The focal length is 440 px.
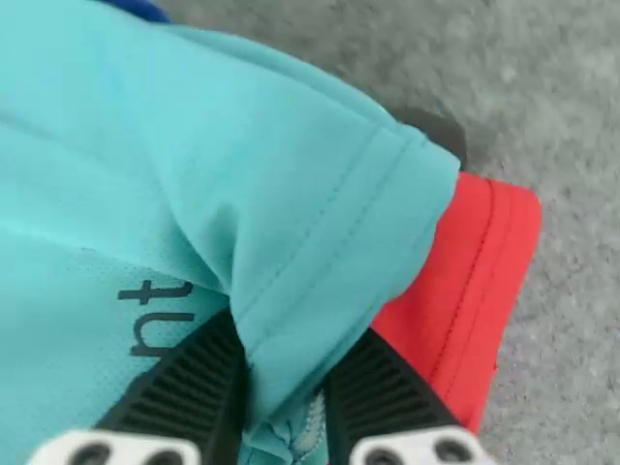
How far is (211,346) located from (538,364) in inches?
5.99

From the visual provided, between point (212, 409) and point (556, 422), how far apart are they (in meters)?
0.168

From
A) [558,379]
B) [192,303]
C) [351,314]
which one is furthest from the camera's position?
[558,379]

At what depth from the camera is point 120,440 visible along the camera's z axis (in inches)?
2.85

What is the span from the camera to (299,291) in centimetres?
10.2

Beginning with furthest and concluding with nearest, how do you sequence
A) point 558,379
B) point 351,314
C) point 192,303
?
point 558,379
point 192,303
point 351,314

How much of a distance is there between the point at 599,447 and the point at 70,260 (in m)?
0.224

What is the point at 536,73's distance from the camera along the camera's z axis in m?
0.195

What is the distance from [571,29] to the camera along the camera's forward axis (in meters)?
0.196

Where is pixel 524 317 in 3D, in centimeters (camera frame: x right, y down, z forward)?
(9.0, 3.7, 19.1)

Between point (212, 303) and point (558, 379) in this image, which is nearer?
point (212, 303)

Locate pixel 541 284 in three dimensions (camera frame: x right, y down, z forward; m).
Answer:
(0.097, 0.022, 0.192)

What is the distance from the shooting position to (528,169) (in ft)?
0.635

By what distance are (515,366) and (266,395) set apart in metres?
0.131

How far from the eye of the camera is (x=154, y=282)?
0.431ft

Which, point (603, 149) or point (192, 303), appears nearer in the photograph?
point (192, 303)

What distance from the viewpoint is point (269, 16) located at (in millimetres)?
192

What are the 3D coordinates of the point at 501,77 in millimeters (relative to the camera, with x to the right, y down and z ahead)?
(81, -69, 194)

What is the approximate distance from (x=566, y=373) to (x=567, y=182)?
0.084m

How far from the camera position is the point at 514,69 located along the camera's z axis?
0.195 m

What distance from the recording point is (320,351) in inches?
4.02

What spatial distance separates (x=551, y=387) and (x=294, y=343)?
0.144m

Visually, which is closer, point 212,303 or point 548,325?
point 212,303
